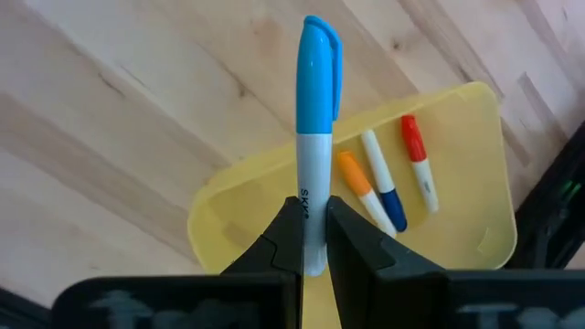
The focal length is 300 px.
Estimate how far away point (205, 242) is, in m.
0.208
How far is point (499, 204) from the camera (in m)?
0.201
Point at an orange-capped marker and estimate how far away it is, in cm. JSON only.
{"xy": [354, 176], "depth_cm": 21.5}
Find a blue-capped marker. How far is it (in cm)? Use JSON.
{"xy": [320, 63], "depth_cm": 9.7}
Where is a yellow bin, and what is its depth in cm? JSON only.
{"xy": [463, 237], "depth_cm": 22.4}
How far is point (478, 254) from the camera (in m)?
0.214
